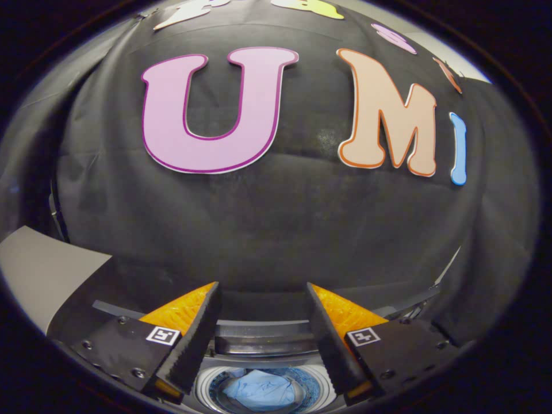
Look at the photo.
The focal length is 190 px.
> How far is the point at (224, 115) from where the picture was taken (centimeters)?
Somewhere near 28.1 centimetres.
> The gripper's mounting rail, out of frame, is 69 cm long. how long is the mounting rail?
69 cm
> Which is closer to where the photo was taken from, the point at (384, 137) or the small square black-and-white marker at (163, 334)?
The small square black-and-white marker at (163, 334) is nearer the lens.
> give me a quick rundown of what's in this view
A fisheye view shows a dark fabric backdrop with large colorful cutout letters on it. Two dark gripper fingers with yellow-orange parts reach in from the bottom. Between them, at the bottom edge, is a round object with something light blue in it.
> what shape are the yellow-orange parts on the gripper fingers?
They look roughly triangular.
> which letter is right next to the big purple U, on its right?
The orange M is just to the right of the U.
